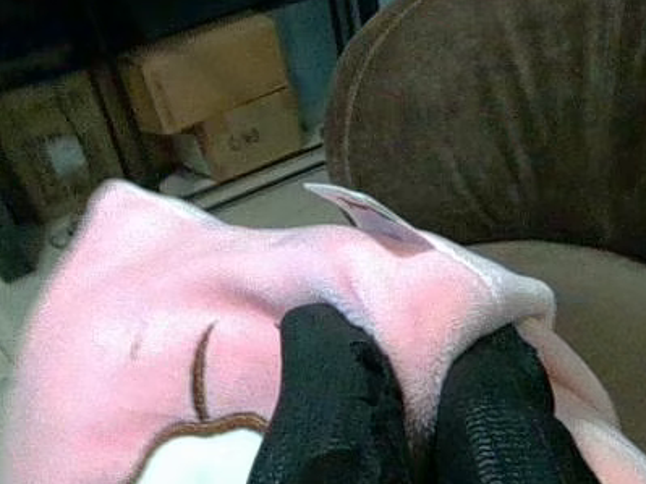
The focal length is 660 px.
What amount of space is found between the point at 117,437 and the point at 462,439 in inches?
3.14

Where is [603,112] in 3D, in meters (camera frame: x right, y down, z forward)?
(0.272, -0.125, 0.631)

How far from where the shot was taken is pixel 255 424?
108 millimetres

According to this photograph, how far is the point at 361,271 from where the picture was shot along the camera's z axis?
0.095m

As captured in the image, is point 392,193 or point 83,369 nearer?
point 83,369

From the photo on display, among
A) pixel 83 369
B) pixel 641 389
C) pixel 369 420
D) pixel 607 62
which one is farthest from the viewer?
pixel 607 62

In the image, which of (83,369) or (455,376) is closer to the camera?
(455,376)

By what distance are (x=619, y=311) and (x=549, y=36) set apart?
0.922 feet

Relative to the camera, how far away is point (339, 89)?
73.7cm

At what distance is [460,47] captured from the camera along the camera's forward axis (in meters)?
0.680

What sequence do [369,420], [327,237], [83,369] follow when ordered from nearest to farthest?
[369,420] → [327,237] → [83,369]

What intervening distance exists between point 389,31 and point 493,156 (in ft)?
0.567

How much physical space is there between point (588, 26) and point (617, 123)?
0.323 feet

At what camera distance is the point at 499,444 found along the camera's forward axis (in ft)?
0.207

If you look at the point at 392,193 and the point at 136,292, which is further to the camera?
the point at 392,193

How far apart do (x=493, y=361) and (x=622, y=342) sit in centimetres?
50.2

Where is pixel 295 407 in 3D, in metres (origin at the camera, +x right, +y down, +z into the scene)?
(-0.003, 0.018, 0.069)

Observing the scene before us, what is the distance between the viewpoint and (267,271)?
0.117 m

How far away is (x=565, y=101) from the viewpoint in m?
0.651

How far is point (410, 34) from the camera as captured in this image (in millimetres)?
694

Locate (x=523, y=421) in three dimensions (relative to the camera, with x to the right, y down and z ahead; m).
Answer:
(0.020, 0.018, 0.065)

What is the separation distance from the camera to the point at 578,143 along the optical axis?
65.5cm

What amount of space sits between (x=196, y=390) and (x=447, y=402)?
0.059 metres
